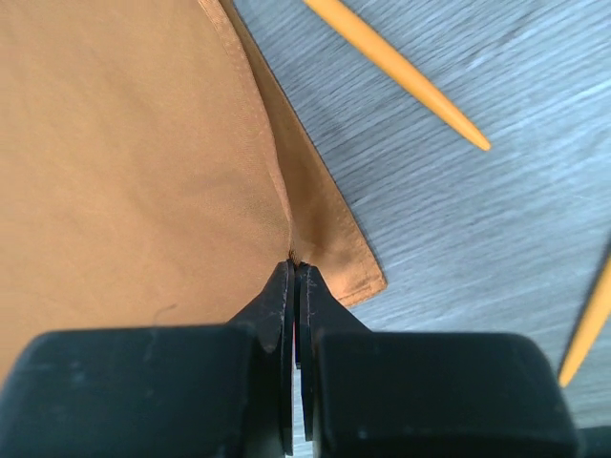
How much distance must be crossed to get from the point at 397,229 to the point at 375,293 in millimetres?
36

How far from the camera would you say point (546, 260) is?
0.516ft

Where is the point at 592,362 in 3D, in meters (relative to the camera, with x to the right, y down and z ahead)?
(0.129, 0.061, 0.168)

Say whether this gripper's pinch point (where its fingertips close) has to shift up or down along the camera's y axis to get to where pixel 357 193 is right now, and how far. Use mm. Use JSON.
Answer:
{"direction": "up", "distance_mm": 34}

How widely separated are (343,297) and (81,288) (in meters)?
0.180

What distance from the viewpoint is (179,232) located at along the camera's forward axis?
0.672 ft

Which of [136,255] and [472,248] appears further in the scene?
[136,255]

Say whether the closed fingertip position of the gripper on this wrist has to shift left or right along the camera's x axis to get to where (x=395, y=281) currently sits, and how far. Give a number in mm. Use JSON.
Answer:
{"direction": "right", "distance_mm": 46}

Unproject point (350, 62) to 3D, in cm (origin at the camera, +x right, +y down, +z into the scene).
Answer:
(1.8, -6.8, 15.2)

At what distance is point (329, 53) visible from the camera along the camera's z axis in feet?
0.501

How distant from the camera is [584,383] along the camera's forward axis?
173mm

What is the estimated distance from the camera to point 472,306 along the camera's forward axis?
17.5 centimetres

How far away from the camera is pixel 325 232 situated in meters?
0.180

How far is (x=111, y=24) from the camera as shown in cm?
16.2

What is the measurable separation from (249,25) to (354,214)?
0.094m

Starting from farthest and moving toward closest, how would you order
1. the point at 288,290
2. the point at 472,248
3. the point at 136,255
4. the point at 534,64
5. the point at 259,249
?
the point at 136,255
the point at 259,249
the point at 472,248
the point at 534,64
the point at 288,290

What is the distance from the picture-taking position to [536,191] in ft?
0.488

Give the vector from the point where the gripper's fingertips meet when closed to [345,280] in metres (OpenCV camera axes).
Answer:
(0.022, 0.008, 0.039)

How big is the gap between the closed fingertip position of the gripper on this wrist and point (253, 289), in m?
0.066

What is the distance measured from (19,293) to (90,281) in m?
0.075

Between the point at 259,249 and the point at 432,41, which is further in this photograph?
the point at 259,249

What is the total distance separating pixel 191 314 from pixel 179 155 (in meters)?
0.103

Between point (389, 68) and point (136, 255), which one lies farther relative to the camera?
point (136, 255)

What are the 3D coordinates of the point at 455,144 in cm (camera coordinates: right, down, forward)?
(6.0, -3.4, 15.1)

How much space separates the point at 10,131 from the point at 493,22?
0.782ft

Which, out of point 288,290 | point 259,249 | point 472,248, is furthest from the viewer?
point 259,249

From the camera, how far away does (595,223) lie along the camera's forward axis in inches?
5.77
